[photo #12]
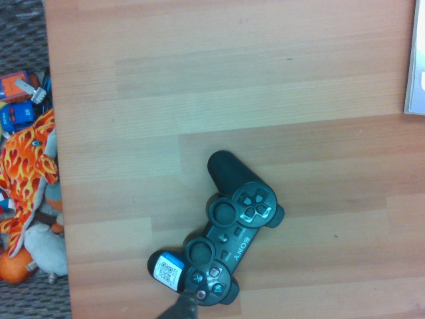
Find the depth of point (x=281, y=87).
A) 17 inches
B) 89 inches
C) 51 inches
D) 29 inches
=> A) 17 inches
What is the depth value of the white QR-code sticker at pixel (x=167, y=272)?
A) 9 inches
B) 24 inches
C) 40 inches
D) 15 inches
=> D) 15 inches
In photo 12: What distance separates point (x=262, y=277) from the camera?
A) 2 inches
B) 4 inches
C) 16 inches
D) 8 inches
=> C) 16 inches
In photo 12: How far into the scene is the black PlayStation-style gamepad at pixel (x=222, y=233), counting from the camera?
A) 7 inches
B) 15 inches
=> B) 15 inches
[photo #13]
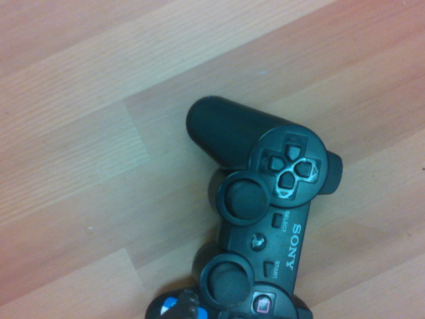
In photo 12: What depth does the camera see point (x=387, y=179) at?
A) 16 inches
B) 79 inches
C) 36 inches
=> A) 16 inches
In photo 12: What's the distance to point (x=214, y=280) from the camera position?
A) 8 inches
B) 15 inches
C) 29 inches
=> B) 15 inches
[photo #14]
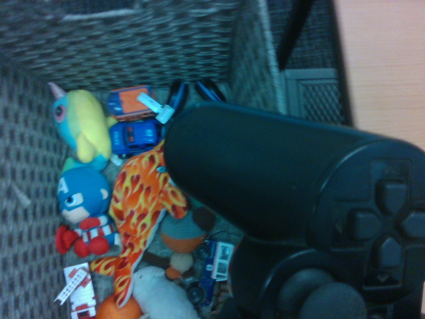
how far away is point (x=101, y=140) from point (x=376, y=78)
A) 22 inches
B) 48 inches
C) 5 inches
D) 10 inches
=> D) 10 inches
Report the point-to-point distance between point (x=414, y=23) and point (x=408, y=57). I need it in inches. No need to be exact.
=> 1 inch.
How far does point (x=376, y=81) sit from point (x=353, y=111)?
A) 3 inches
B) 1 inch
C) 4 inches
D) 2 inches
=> B) 1 inch
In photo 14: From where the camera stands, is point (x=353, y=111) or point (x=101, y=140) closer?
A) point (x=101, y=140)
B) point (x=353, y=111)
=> B) point (x=353, y=111)
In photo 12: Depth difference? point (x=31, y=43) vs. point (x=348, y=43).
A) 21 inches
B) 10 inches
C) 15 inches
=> B) 10 inches
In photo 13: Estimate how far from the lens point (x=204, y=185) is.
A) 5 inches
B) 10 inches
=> B) 10 inches
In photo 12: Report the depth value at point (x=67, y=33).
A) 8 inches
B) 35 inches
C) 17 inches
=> C) 17 inches
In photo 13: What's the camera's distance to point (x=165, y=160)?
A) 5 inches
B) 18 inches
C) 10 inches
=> C) 10 inches
